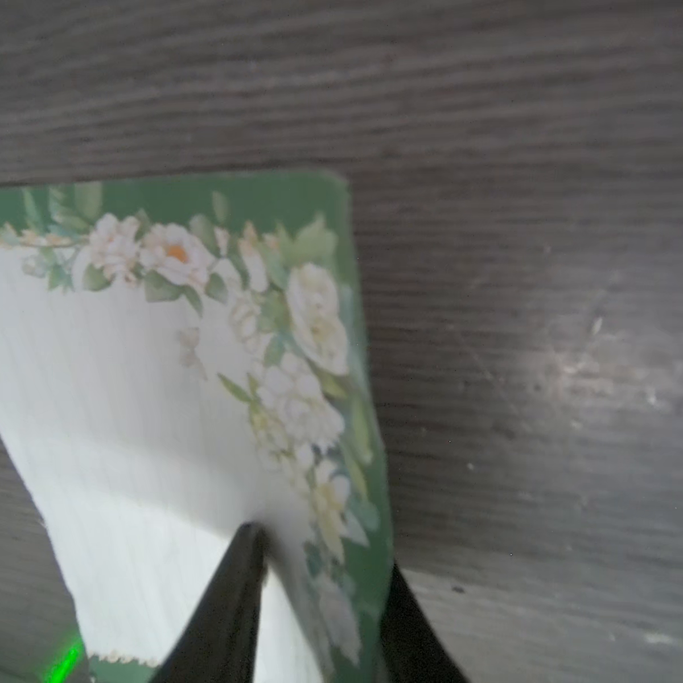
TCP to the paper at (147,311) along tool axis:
0.6 cm
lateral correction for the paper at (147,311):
Left
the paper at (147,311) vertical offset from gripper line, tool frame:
5.7 cm up
